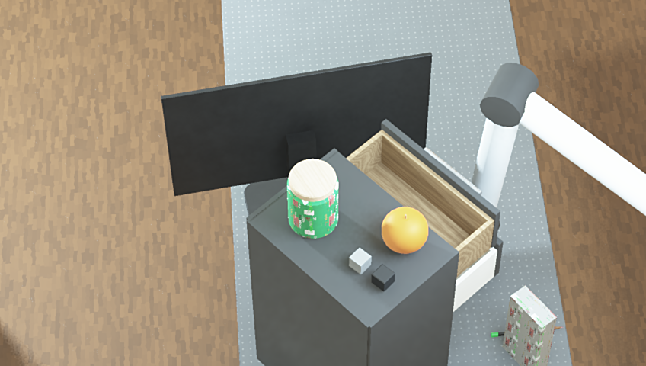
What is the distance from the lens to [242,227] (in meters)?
3.629

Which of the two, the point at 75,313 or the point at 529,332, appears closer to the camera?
the point at 529,332

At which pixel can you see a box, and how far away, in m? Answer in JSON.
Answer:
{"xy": [529, 329], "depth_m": 3.317}

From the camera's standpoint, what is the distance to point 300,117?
133.20 inches

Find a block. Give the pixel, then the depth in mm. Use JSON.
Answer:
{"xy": [383, 277], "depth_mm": 2954}

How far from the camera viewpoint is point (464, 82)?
3.841 meters

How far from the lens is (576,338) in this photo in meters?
4.392

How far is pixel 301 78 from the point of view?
328.6cm

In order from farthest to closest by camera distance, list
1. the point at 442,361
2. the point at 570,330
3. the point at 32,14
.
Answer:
the point at 32,14 → the point at 570,330 → the point at 442,361

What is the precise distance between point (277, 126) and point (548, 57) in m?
1.689

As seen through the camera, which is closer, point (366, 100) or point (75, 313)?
point (366, 100)

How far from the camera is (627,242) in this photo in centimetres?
455.5

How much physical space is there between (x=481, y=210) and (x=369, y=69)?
1.254ft

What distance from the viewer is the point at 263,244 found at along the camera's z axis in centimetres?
306.3

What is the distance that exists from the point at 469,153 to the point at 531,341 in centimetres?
54.2

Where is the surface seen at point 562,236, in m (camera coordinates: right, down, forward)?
(0.619, 0.139, 4.565)

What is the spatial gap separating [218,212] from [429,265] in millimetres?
1679

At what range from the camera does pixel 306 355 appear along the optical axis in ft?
10.606

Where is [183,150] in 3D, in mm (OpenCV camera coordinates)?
(-268, -62, 3393)
